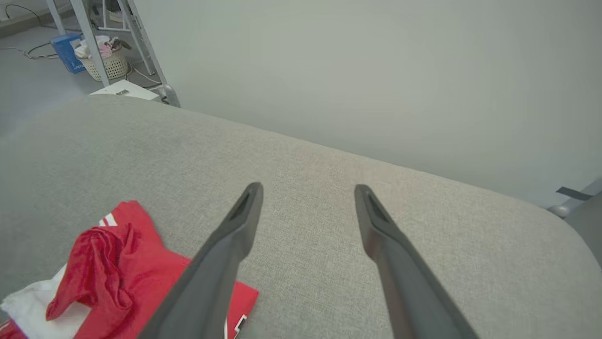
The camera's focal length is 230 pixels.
[INFO] nearest pick (the spot at 109,168, the spot at 127,229): spot at 127,229
[INFO] the spot at 67,223 depth estimate (m): 0.301
[INFO] farther object (the spot at 348,285 | the spot at 71,23): spot at 71,23
[INFO] deeper object, the spot at 238,216 vs the spot at 538,63: spot at 538,63
[INFO] the spot at 109,168 / the spot at 127,229 distance (m): 0.175
[INFO] measured distance the spot at 238,216 to the spot at 348,285 (m): 0.220
